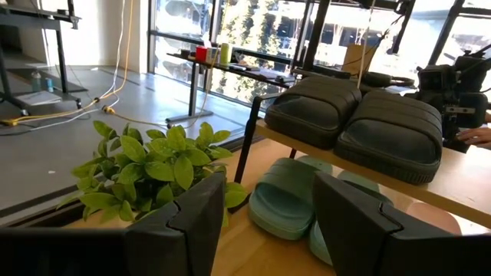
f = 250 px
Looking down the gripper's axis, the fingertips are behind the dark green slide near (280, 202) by 0.216 m.
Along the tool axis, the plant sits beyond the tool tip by 0.080 m.
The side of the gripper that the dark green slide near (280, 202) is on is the right.
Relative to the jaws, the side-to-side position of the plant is 0.103 m left.
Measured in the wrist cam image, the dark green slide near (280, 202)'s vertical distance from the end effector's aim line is 0.154 m down.
